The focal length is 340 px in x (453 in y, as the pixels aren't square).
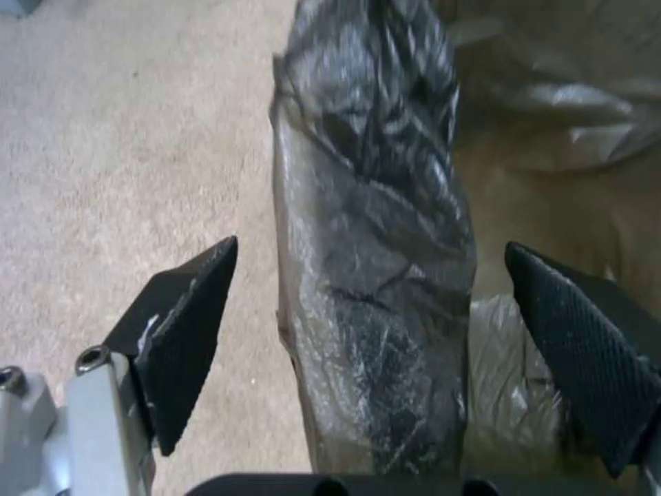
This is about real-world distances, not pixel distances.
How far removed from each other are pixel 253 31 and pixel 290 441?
371mm

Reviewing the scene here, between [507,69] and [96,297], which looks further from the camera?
[96,297]

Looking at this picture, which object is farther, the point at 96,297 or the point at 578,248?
the point at 96,297

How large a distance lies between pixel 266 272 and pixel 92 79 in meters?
0.302

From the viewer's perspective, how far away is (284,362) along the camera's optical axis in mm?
302

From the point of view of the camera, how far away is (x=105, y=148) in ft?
1.255

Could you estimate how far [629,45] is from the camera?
17.2cm

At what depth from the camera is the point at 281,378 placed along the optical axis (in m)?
0.297

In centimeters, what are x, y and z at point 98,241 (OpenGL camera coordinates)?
(-23.8, 0.8, -34.5)

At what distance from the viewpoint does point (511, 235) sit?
0.914 ft

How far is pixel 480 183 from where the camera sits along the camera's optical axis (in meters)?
0.275

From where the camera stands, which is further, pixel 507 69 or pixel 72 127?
pixel 72 127

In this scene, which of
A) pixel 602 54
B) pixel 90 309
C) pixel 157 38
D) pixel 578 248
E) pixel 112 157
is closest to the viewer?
pixel 602 54

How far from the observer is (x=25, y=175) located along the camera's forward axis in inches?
14.71

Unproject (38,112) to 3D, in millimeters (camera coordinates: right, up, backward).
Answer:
(-349, 125, -402)

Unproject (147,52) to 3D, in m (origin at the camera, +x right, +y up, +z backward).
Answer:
(-0.233, 0.190, -0.428)

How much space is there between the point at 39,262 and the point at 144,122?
0.500 ft

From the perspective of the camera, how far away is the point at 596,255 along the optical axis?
253 mm

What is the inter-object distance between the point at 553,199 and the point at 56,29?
1.947 feet

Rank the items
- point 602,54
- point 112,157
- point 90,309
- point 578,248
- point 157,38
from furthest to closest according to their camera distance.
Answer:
point 157,38, point 112,157, point 90,309, point 578,248, point 602,54

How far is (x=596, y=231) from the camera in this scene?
0.812 ft

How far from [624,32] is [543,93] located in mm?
40

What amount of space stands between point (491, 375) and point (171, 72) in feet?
1.421
